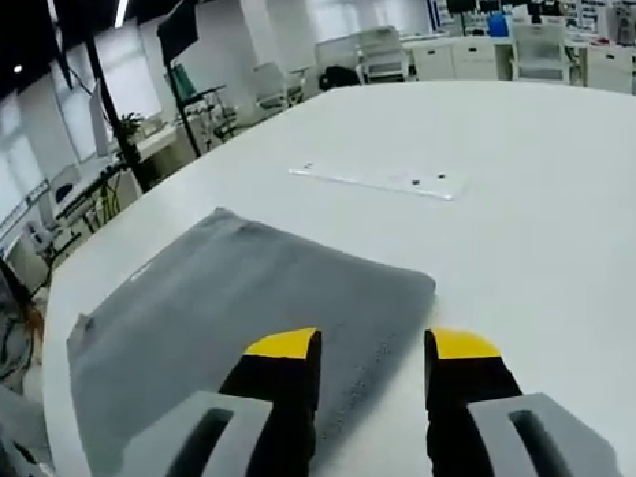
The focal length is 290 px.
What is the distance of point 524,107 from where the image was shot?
1.415 feet

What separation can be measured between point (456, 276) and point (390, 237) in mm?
82

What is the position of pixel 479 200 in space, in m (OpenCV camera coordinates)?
(0.171, -0.038, 0.274)

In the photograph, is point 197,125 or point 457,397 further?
point 197,125

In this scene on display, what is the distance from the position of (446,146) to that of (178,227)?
459 mm

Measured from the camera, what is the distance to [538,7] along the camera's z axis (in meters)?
2.588

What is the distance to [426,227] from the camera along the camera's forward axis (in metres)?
0.271

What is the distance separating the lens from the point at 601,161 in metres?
0.233

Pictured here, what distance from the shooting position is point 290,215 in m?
0.372

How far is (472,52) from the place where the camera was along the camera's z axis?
1773 millimetres

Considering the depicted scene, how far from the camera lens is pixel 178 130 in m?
1.986

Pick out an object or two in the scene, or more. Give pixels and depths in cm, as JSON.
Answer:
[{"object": "pale flat strip", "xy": [383, 179], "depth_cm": 36.9}]

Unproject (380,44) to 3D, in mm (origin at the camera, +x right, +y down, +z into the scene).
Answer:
(546, -1847, 2271)

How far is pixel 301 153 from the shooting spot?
21.35 inches

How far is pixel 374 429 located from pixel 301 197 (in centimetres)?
31.4

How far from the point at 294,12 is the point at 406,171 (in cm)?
462.3

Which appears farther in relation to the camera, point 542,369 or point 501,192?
point 501,192
